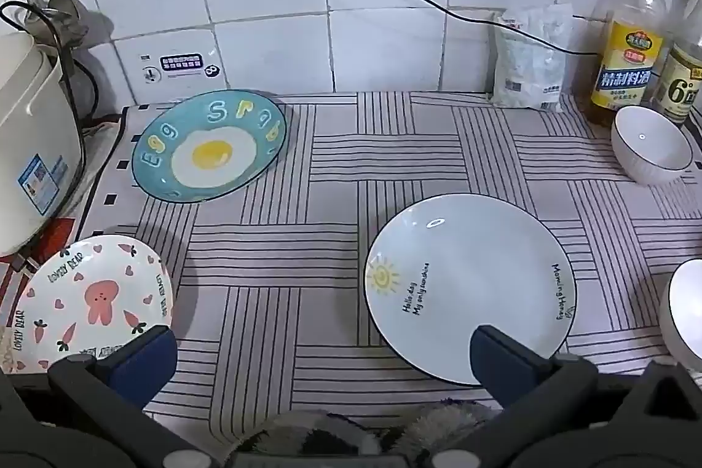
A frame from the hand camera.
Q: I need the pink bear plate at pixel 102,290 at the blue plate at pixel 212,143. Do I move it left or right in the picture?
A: right
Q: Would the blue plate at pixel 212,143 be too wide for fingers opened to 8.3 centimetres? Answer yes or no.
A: yes
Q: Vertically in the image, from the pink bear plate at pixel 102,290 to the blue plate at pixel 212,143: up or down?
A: up
